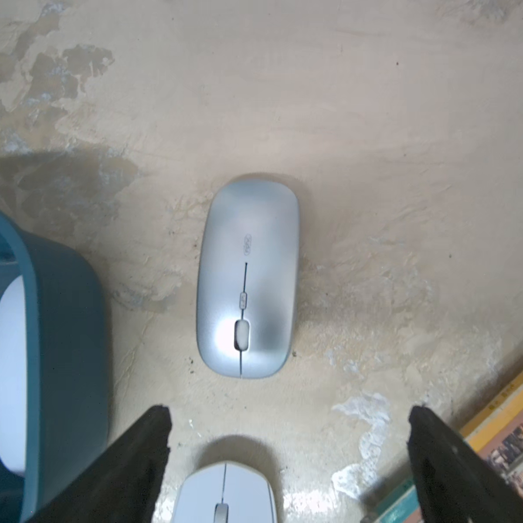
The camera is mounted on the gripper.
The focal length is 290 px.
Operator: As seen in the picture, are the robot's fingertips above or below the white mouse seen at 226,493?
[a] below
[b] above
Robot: [b] above
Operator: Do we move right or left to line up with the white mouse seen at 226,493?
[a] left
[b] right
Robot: [a] left
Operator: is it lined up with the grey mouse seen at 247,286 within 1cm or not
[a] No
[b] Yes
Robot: [a] No
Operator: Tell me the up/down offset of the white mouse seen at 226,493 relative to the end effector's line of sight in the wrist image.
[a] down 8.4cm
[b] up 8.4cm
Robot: [a] down 8.4cm
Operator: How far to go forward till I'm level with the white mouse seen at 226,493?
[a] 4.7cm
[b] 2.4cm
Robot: [b] 2.4cm
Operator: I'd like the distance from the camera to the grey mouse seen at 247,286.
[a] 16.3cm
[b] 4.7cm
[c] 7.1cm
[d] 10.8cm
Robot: [a] 16.3cm
